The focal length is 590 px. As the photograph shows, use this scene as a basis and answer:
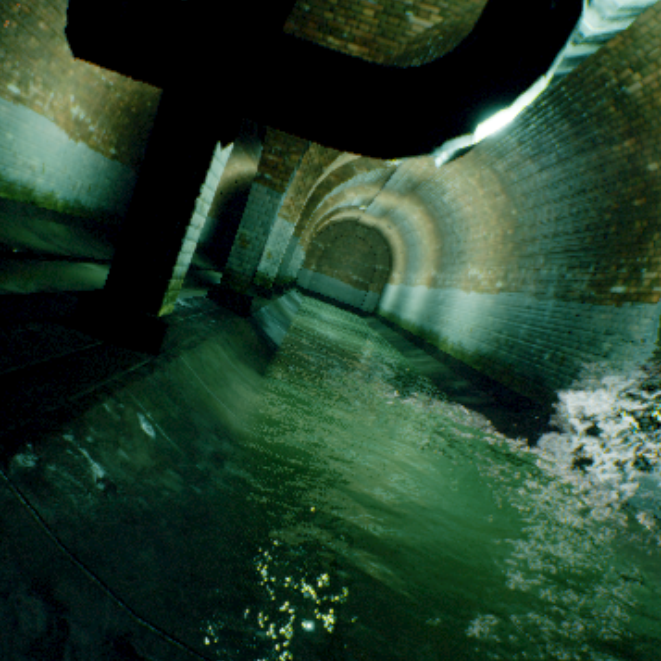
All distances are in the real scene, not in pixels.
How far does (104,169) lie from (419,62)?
883cm

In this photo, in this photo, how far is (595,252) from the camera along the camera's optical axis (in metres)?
9.33

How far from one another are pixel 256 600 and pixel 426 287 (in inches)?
765

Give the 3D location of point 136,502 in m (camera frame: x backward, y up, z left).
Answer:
(-2.16, -0.66, 0.75)

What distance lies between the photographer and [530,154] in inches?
431

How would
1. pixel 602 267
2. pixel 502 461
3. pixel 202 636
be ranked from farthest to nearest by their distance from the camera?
pixel 602 267
pixel 502 461
pixel 202 636

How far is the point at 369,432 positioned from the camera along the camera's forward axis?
6.42 m

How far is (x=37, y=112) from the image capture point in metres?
10.4

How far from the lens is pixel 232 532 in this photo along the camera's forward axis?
2.51 metres

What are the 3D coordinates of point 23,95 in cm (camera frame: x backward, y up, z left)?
(-976, 409, 533)

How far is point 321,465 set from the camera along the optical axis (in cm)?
413

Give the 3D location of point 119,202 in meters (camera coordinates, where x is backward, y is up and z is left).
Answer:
(-16.16, 3.60, 5.97)

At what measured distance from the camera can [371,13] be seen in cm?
756

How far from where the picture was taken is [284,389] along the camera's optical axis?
6.02 metres

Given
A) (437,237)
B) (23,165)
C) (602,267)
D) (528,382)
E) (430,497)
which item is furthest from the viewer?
(437,237)

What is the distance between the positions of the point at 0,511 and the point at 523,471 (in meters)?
6.03

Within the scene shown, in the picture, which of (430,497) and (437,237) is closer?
(430,497)

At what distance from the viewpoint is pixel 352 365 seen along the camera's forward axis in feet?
38.3

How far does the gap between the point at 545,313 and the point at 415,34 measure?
4915 mm

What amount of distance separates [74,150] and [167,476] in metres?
11.9

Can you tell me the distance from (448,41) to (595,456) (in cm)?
540

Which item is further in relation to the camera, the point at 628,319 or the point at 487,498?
the point at 628,319

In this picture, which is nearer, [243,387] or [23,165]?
[243,387]
